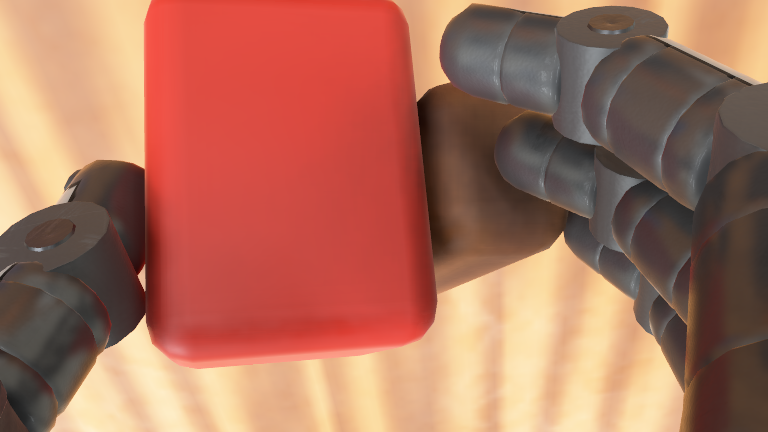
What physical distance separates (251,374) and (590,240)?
34.8cm

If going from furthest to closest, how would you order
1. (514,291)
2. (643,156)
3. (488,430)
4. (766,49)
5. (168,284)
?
1. (488,430)
2. (514,291)
3. (766,49)
4. (168,284)
5. (643,156)

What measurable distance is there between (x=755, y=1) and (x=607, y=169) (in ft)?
0.842

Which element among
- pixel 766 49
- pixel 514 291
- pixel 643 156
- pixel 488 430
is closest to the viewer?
pixel 643 156

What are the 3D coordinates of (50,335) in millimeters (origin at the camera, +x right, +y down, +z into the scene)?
(-49, 18, 98)

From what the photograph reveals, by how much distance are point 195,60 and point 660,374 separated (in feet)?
1.425

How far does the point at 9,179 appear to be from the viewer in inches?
13.59

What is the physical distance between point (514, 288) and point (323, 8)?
303 millimetres

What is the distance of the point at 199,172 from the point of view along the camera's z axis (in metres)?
0.121

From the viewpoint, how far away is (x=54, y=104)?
32.1 cm

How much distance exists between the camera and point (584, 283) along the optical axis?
0.411m

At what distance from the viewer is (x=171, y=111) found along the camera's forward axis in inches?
4.85

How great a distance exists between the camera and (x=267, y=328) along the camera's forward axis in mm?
118

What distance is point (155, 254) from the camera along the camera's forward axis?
0.119m

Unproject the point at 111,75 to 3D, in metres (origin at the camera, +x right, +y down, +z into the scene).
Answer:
(-0.128, -0.066, 0.314)

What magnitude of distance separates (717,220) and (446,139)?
7.7 centimetres

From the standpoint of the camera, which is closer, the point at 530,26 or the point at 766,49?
the point at 530,26

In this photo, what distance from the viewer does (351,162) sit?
5.06 inches

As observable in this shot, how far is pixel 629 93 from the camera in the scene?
8.9cm

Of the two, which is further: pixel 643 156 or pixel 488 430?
pixel 488 430

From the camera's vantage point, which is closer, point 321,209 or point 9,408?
point 9,408

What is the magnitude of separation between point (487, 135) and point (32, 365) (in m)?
0.093

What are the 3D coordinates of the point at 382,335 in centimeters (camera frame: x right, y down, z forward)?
(0.0, 2.2, 12.5)
